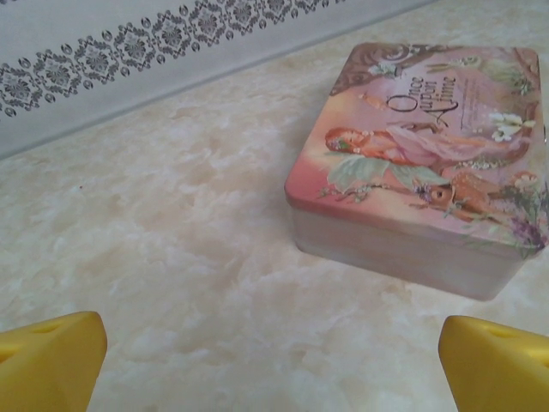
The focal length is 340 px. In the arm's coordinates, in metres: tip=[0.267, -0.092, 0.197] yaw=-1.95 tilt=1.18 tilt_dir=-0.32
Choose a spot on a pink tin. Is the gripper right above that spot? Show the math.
Pink tin: at (416, 184)
Going straight down, the gripper lands: below the picture
Error right in the picture ≈ 0.094 m
Error up in the picture ≈ 0.141 m
Picture right, in the arm's axes = (cos(yaw), sin(yaw)) = (cos(-1.95), sin(-1.95)) = (-0.370, -0.929)
Picture up, in the arm's axes = (-sin(yaw), cos(yaw)) = (0.929, -0.370)
Move = error right * picture right + error up * picture up = 0.094 * (-0.370, -0.929) + 0.141 * (0.929, -0.370) = (0.096, -0.139) m
Goal = tip + move = (0.267, -0.092) + (0.096, -0.139) = (0.363, -0.231) m
Length of the move = sqrt(0.096^2 + (-0.139)^2) = 0.169 m
Lined up (within 0.02 m)? 0.169 >= 0.02, so no
